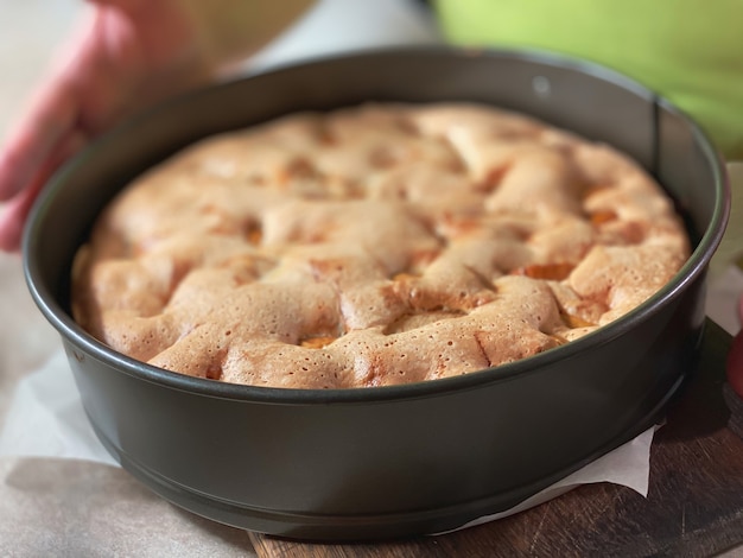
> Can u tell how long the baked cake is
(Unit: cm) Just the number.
25.1
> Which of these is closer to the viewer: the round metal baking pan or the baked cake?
round metal baking pan
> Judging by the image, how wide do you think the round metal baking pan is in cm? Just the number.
23.0
